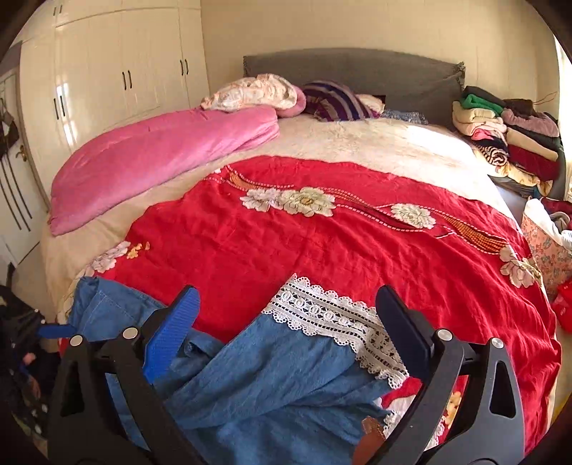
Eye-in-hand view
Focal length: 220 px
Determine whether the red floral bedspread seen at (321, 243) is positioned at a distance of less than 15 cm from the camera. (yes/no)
No
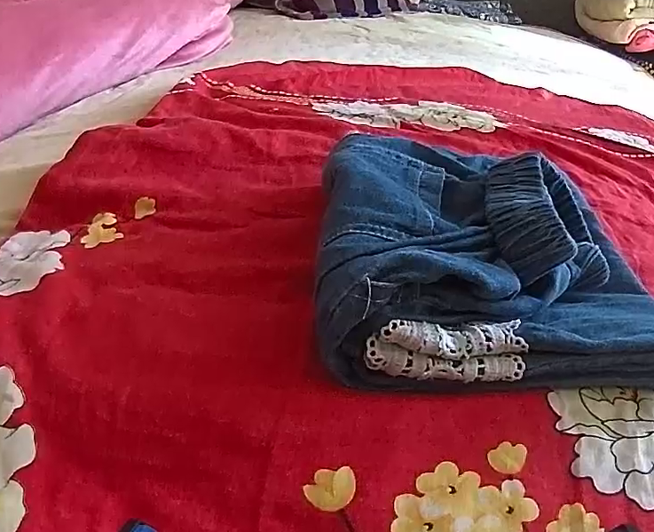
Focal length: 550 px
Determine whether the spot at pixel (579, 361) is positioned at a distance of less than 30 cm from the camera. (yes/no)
Yes
